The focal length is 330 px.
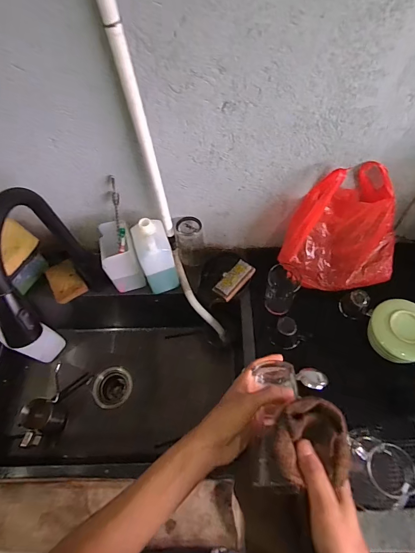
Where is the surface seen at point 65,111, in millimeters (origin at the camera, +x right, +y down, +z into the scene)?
(-237, -278, 531)

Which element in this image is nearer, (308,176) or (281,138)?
(281,138)

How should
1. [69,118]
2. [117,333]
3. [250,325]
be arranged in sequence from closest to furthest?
[69,118] → [250,325] → [117,333]

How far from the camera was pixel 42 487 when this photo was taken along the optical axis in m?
0.652

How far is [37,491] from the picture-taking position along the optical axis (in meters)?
0.652

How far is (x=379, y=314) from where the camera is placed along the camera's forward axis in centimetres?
71.3

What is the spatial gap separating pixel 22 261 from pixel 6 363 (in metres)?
0.407

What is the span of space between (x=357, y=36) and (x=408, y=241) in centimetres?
55.7

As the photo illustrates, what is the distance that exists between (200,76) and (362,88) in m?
0.250

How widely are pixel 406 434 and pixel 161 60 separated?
803 mm

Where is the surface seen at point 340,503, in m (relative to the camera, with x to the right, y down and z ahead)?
(0.141, 0.235, 0.363)

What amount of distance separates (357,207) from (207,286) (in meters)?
0.393

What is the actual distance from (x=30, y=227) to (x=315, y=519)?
2.625 ft

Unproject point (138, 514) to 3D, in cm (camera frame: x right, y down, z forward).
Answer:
(-8.2, 28.3, 42.6)

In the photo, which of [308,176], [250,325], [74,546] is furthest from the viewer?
[250,325]

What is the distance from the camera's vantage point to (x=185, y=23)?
1.303 ft

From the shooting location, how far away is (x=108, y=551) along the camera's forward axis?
0.418 meters

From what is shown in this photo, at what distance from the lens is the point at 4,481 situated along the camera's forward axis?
67.2cm

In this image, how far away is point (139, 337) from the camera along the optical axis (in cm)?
111.5

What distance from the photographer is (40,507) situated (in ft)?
2.088

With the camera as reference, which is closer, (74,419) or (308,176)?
(308,176)

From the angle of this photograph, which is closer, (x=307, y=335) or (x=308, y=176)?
(x=308, y=176)

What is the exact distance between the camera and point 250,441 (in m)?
0.454
